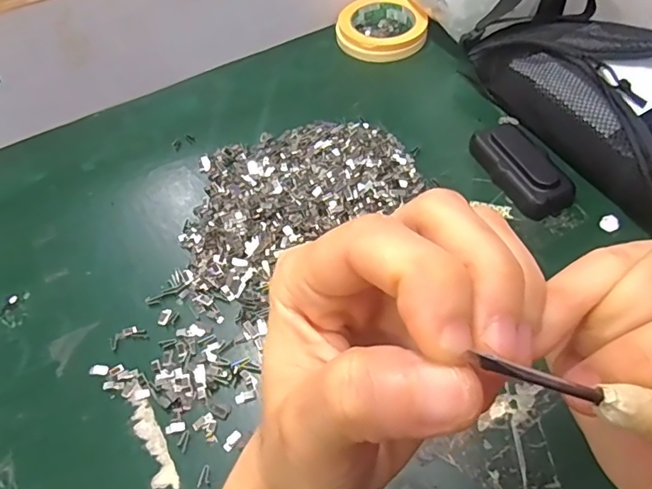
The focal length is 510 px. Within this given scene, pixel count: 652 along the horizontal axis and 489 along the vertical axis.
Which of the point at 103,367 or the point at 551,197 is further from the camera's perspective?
the point at 551,197

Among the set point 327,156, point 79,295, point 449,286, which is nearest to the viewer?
point 449,286

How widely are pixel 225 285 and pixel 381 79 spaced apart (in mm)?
310

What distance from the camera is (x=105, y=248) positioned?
46.0 centimetres

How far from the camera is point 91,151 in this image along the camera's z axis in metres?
0.537

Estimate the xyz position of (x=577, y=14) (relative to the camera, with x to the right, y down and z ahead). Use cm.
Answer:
(26.1, -24.0, 52.4)

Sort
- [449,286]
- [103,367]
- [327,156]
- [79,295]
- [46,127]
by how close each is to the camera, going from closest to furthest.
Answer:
1. [449,286]
2. [103,367]
3. [79,295]
4. [327,156]
5. [46,127]

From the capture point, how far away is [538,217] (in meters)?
0.443

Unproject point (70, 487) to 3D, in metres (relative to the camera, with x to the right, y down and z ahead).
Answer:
(-0.171, 0.163, 0.344)

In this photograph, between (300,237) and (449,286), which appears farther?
(300,237)

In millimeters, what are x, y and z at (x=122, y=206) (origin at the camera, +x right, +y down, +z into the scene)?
(-196, -37, 489)

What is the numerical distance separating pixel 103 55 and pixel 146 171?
0.137m

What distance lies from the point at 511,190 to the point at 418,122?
5.35 inches

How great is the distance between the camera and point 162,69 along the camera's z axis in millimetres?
577

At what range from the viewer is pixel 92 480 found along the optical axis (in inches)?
13.57

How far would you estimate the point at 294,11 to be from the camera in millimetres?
607

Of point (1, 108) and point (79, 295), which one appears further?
point (1, 108)

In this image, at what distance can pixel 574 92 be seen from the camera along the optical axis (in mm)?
453

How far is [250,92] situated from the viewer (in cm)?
57.9

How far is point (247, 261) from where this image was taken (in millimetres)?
428

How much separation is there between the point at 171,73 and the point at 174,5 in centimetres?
7.7

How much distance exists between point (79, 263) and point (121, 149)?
0.144 metres

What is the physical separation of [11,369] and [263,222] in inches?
8.89
